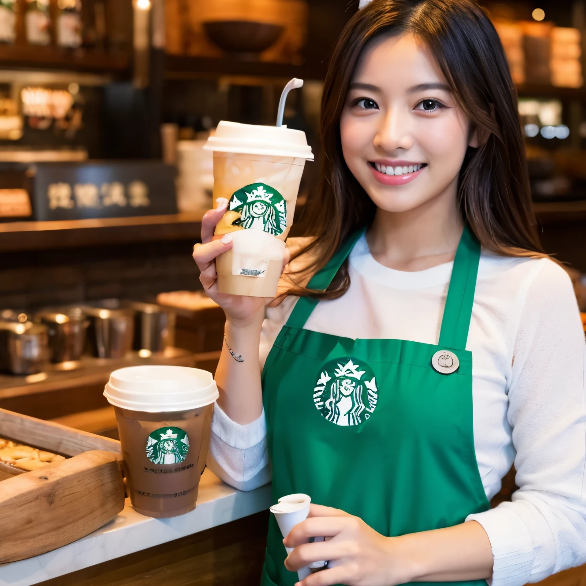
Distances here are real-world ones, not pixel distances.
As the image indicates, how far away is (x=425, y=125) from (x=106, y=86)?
2772 mm

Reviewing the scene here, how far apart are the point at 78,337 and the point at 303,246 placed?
5.62 ft

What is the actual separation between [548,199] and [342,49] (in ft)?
12.6

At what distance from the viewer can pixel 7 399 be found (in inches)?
112

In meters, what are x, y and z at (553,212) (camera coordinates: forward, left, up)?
(4.79, -1.46, 0.45)

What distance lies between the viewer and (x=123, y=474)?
4.15ft

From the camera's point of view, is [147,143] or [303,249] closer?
[303,249]

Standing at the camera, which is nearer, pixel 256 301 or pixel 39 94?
pixel 256 301

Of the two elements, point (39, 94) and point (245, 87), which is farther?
point (245, 87)

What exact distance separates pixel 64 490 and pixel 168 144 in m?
2.75

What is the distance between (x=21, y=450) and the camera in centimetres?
131

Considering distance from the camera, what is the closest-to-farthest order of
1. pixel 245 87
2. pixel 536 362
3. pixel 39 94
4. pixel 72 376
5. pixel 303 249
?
pixel 536 362 < pixel 303 249 < pixel 72 376 < pixel 39 94 < pixel 245 87

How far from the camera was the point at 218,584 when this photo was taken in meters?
1.47

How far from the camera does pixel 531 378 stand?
4.16 ft

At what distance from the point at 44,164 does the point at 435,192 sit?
85.9 inches

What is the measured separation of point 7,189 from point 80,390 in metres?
0.77

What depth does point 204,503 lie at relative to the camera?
1.33 m

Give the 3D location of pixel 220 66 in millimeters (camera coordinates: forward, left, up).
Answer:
(3746, 321, 998)

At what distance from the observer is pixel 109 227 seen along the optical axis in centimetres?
332

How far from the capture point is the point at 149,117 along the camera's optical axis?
362 centimetres

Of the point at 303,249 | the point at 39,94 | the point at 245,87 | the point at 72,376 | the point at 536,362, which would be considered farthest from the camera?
the point at 245,87

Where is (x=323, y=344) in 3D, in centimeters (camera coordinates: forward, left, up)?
(140, -5, -8)

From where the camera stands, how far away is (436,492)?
127 cm
